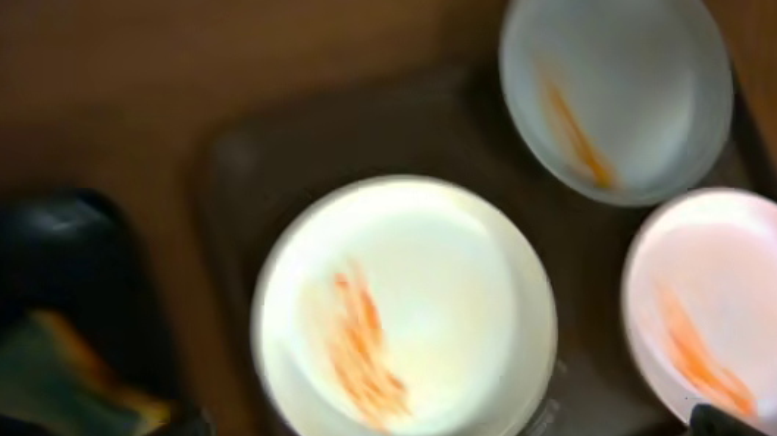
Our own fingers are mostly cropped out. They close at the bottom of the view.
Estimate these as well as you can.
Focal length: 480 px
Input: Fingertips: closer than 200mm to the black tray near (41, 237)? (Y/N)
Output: N
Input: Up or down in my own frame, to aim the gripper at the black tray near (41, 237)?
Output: down
